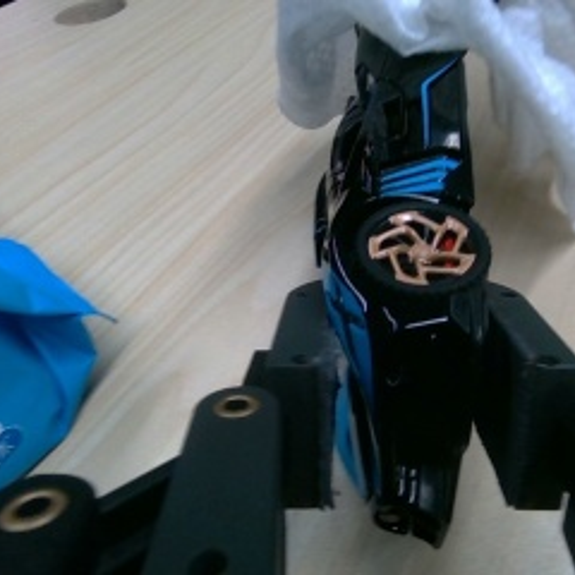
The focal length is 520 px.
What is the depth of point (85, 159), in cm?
23.2
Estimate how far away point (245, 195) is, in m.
0.203
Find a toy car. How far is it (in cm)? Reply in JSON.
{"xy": [398, 298], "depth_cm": 7.8}
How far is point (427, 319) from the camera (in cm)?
7.9
